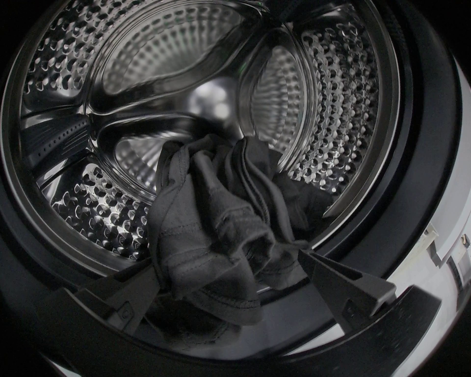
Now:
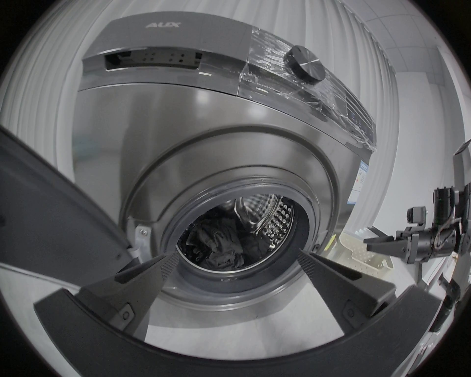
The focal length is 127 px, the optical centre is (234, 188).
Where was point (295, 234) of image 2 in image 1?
[422, 137]
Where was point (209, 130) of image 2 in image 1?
out of view
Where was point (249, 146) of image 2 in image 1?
out of view
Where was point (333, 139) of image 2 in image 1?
out of view
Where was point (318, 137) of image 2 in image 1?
out of view
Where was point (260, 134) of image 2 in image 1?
out of view
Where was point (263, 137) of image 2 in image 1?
out of view
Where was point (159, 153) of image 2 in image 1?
out of view
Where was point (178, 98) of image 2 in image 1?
out of view
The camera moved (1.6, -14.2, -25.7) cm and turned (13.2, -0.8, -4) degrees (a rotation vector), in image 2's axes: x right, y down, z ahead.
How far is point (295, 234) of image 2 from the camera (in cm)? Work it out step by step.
In image 1: (422, 137)
Lens distortion: too large to triangulate
Depth by eye ≈ 29.5 cm
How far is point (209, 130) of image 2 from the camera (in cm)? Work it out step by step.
In image 1: out of view, so can't triangulate
Depth by eye ≈ 13.0 cm
